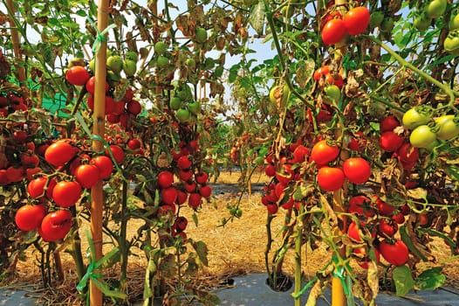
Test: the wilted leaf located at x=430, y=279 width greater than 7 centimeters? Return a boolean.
False
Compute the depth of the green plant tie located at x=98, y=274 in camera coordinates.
67.6 centimeters
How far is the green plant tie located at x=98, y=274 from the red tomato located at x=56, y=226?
13.8 centimeters
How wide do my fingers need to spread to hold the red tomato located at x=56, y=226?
5.4 centimeters
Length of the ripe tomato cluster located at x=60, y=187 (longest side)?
22.8 centimeters
